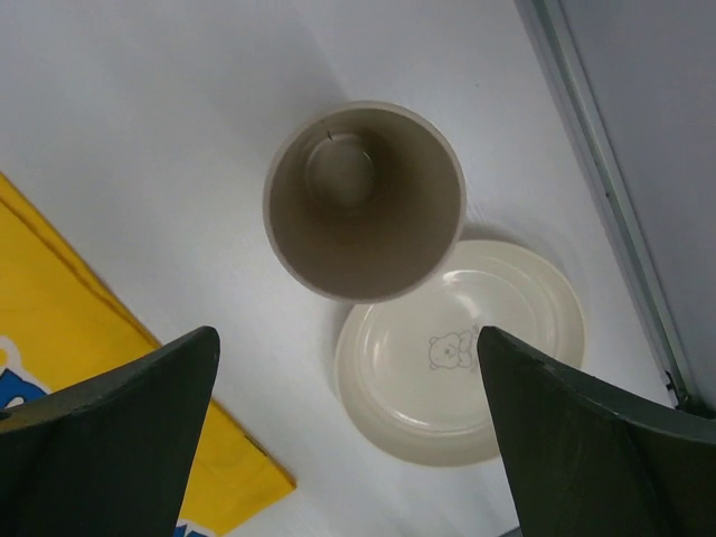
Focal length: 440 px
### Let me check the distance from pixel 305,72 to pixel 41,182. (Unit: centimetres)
I get 18.8 centimetres.

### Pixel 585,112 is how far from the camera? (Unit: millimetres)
Maybe 328 millimetres.

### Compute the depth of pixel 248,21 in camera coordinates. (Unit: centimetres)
It's roughly 26.8 centimetres from the lens.

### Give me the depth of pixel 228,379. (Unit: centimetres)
Approximately 34.7 centimetres.

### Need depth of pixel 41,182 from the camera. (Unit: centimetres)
Roughly 28.5 centimetres.

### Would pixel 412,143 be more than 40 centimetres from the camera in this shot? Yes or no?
No.

